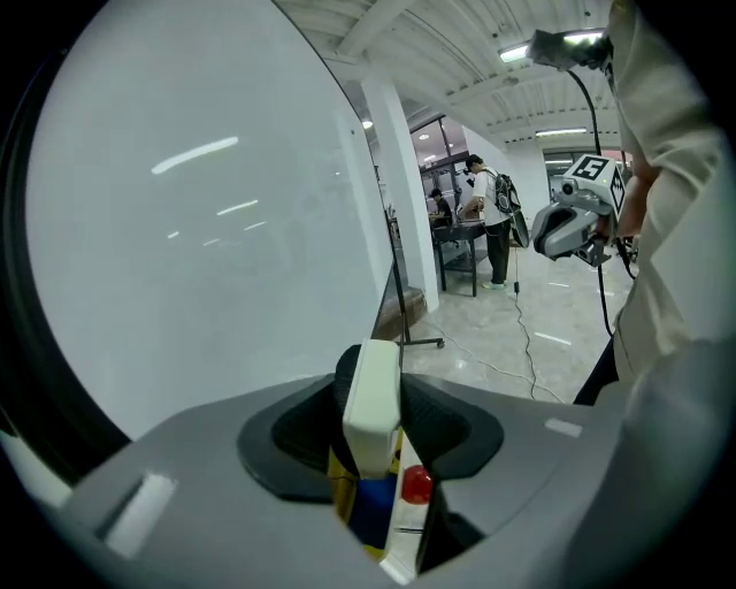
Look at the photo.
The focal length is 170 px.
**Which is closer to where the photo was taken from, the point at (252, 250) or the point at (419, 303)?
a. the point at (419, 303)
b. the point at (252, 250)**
b

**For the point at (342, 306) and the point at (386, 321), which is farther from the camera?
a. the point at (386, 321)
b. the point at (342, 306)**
a

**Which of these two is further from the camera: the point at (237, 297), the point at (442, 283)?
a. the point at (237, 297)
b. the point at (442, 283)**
b

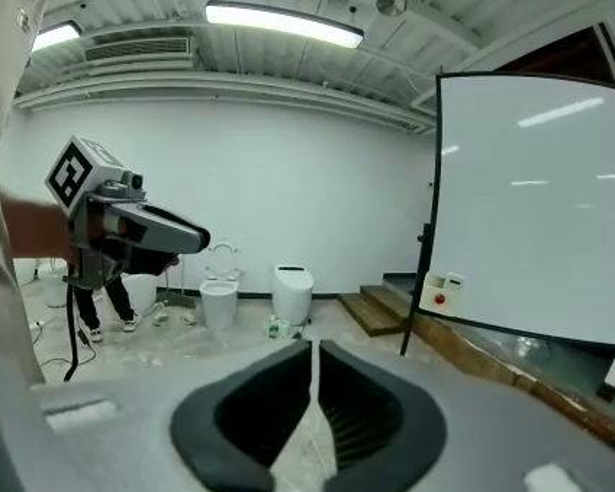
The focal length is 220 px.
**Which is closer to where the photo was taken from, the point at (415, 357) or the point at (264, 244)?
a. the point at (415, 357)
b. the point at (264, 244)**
a

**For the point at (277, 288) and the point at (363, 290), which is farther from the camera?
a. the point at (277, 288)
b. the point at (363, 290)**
b

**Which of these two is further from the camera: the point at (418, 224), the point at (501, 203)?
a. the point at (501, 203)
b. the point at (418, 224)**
b

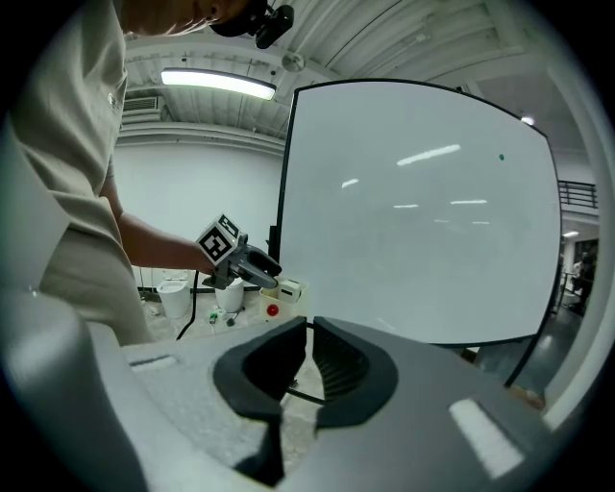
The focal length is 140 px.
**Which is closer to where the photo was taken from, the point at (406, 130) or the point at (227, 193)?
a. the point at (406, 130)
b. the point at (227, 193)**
a

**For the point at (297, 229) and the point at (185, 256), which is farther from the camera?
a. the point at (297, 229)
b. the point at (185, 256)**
a

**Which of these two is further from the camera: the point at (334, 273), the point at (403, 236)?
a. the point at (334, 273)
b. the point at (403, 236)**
a

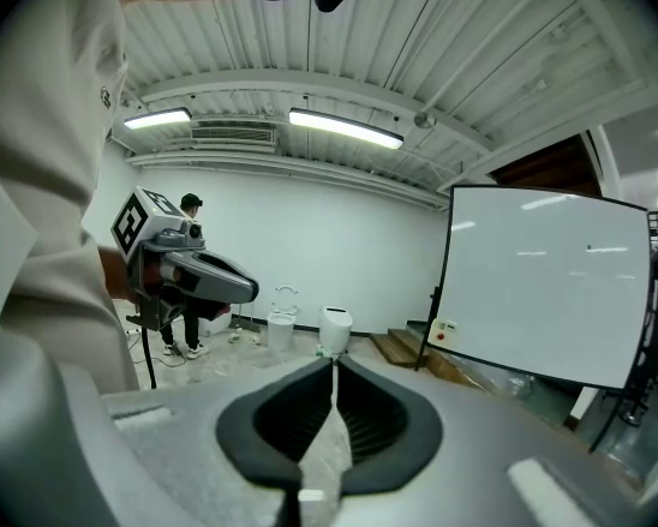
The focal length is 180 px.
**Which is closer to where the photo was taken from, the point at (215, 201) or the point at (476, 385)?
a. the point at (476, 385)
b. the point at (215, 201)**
a

